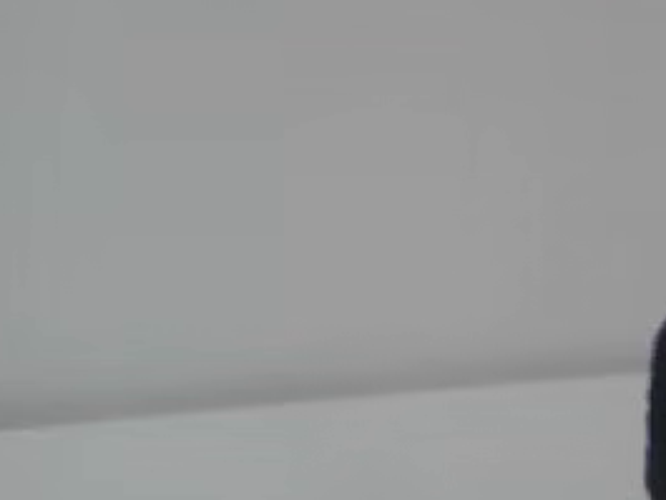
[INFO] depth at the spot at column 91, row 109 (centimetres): 54
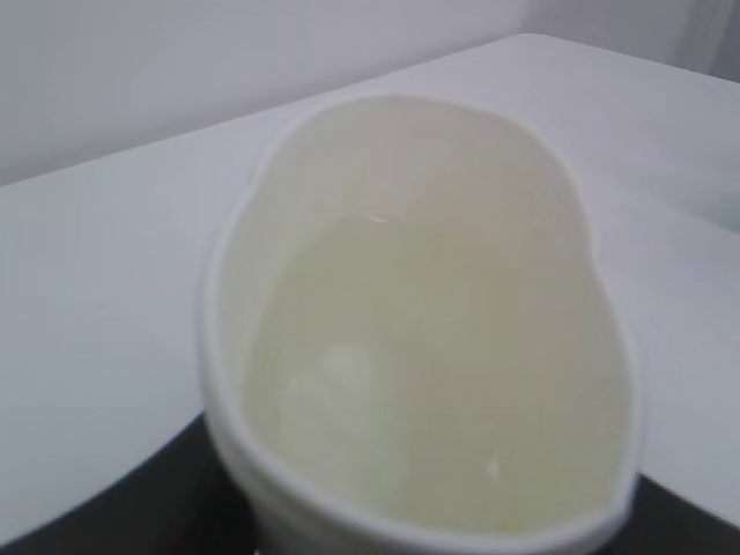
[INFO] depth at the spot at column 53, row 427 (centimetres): 20
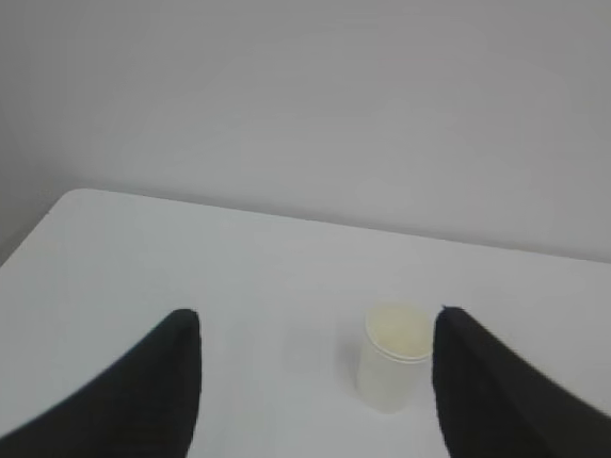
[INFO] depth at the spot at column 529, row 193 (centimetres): 70
